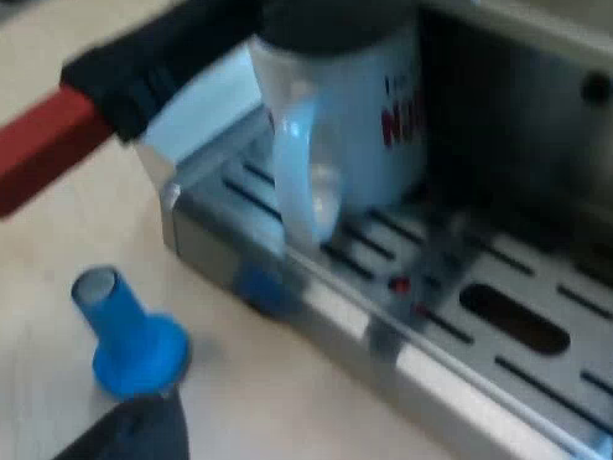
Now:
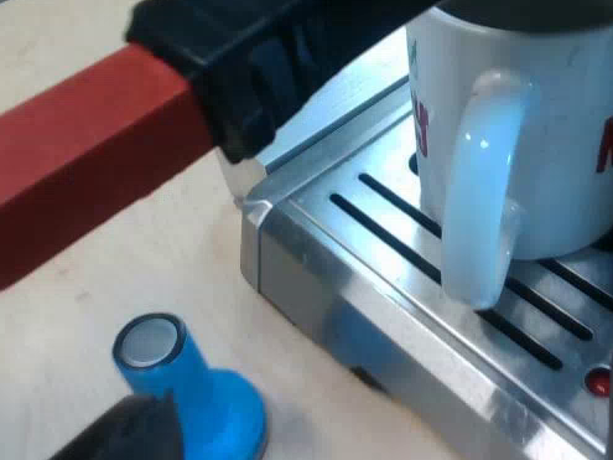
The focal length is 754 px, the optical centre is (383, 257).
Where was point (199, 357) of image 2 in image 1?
[132, 296]
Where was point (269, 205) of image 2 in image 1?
[179, 191]
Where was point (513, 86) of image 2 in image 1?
[310, 91]
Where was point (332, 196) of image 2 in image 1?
[224, 180]
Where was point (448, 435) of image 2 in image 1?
[311, 335]
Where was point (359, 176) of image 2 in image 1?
[244, 165]
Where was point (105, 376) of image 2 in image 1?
[68, 323]
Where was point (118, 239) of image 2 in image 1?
[70, 232]
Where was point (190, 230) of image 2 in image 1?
[125, 220]
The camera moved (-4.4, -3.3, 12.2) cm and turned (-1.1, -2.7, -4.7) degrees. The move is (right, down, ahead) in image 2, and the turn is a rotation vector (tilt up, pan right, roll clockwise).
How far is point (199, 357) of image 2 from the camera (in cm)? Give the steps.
Match in image 1: (132, 296)
Lens distortion: small
Without the rotation = (132, 296) rotated by (1.1, 2.7, 4.7) degrees = (169, 262)
Parallax in y = 262 − 357 = -95 px
Pixels from centre = 262 − 257 = 5 px
Depth = (focal length × move down − pixels from centre × move ahead) ÷ parallax = (754 × (-3.3) − 5 × 12.2) ÷ (-95) = (-2488.2 − 61) ÷ (-95) = -2549.2 ÷ (-95) = 26.8 cm
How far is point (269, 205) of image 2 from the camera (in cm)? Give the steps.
Match in image 1: (179, 191)
Lens distortion: small
Without the rotation = (179, 191) rotated by (1.1, 2.7, 4.7) degrees = (223, 162)
Parallax in x = 223 − 269 = -46 px
Pixels from centre = 223 − 383 = -160 px
Depth = (focal length × move right − pixels from centre × move ahead) ÷ parallax = (754 × (-4.4) − (-160) × 12.2) ÷ (-46) = (-3317.6 − (-1952)) ÷ (-46) = -1365.6 ÷ (-46) = 29.7 cm
